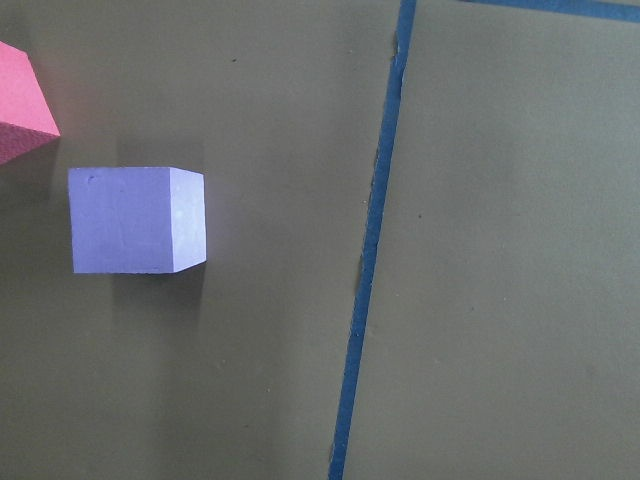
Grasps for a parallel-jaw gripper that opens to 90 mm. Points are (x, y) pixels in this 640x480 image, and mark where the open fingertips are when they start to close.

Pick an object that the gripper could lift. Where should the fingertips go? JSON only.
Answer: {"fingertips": [[134, 283], [138, 152]]}

